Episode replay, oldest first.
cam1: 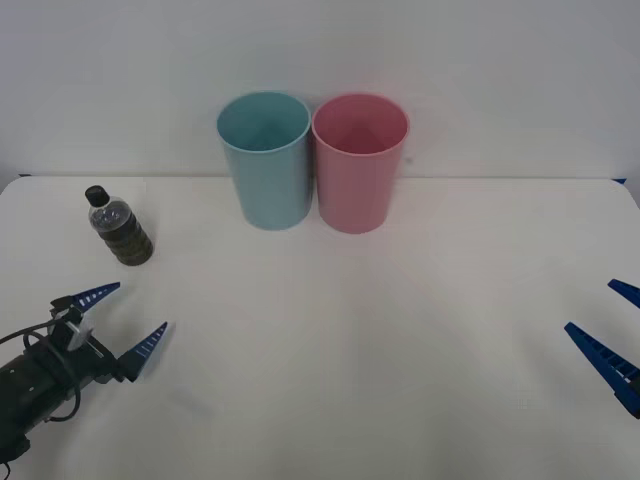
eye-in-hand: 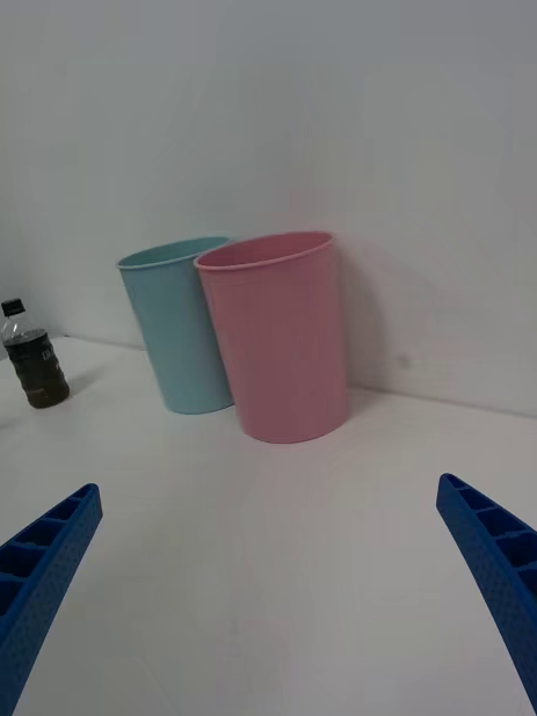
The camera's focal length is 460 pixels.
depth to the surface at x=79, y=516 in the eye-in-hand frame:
5.1 in
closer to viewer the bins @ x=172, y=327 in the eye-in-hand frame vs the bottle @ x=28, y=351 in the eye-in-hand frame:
The bins
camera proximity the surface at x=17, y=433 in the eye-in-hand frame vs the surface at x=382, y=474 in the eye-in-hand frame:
The surface at x=382, y=474 in the eye-in-hand frame
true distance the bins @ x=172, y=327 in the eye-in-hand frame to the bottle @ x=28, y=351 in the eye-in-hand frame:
12.2 in
